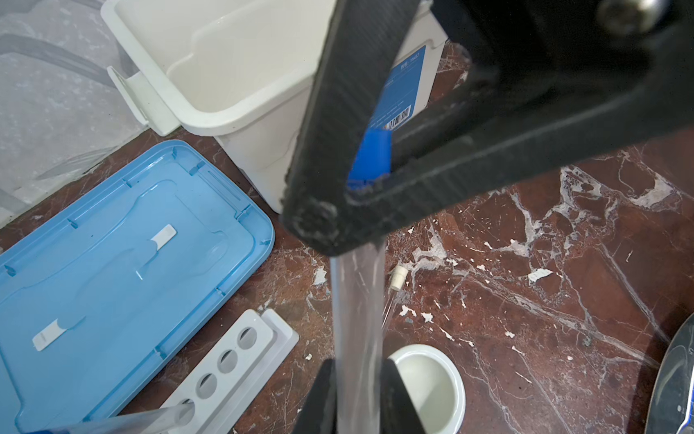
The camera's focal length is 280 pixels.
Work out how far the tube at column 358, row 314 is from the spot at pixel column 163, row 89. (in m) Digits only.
0.225
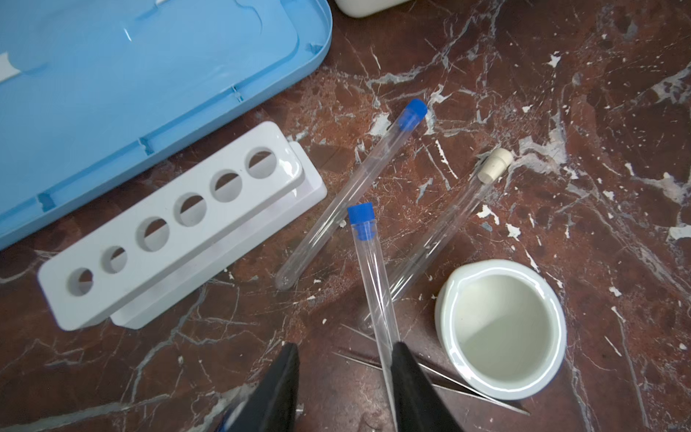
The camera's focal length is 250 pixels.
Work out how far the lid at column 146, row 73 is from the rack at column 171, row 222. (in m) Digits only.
0.135
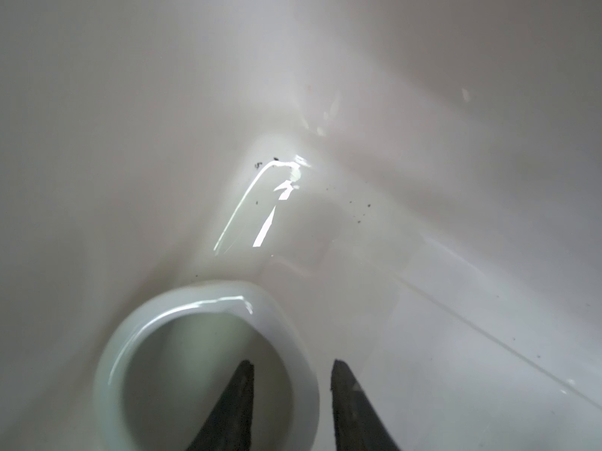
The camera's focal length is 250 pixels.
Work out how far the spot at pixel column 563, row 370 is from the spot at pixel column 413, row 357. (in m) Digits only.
0.067
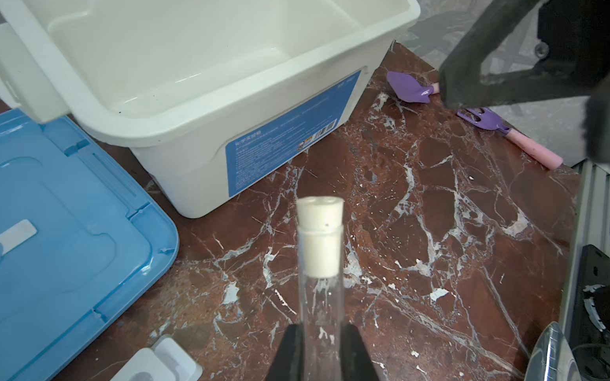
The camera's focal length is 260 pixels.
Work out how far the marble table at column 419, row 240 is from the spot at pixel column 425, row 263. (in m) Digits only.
0.029
